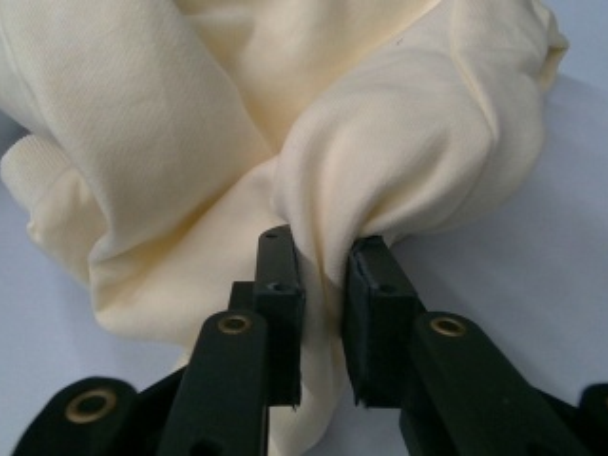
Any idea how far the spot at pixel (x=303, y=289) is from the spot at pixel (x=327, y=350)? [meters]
roughly 0.02 meters

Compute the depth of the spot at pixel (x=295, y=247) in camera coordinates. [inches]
roughly 4 inches

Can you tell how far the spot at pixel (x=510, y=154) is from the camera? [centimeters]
roughly 9 centimeters

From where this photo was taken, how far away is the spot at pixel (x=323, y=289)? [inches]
roughly 4 inches

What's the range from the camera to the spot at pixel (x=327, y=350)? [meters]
roughly 0.09 meters

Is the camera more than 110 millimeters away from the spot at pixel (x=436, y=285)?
yes

